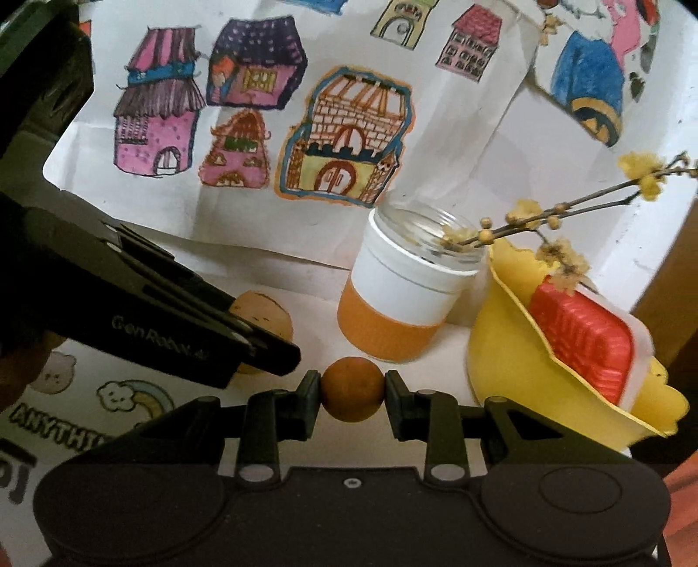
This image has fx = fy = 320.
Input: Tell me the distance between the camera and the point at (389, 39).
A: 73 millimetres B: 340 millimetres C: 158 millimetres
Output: C
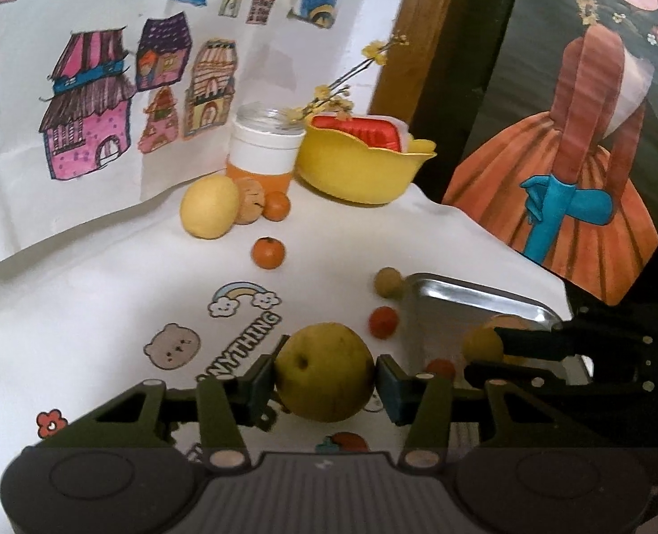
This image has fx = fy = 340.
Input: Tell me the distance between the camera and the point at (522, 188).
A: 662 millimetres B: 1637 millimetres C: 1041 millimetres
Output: A
